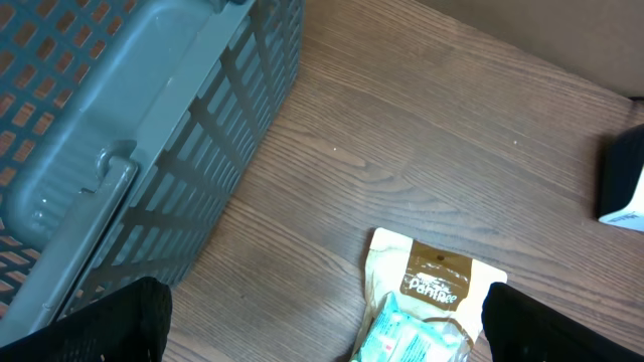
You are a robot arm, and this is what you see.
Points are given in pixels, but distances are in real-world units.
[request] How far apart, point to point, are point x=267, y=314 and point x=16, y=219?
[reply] My estimate is 31.6 cm.
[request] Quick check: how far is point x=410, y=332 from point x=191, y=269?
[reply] Just about 25.9 cm.
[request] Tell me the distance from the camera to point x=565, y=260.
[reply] 39.9 cm, roughly.
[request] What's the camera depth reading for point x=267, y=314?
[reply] The depth is 38.5 cm.
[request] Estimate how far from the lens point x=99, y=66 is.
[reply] Close to 41.7 cm.
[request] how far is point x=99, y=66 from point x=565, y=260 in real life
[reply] Straight line: 63.7 cm.
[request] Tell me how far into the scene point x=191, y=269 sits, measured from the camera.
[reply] Depth: 39.4 cm.
